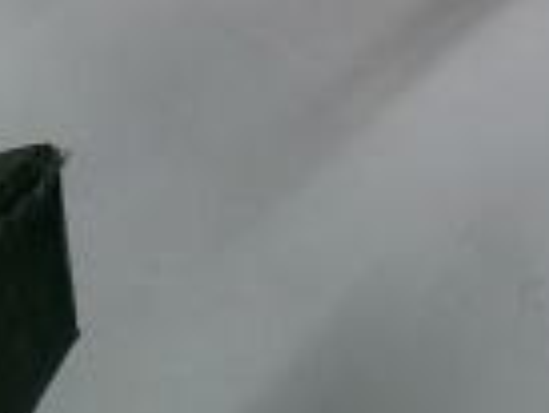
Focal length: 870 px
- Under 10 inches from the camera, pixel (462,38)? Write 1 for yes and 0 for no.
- 1
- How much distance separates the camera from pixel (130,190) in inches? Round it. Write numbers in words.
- seven inches
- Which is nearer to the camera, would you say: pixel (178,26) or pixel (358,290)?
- pixel (358,290)
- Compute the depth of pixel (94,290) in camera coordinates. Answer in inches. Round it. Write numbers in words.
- six inches
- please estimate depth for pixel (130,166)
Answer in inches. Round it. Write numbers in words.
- seven inches
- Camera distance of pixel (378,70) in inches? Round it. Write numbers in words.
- seven inches
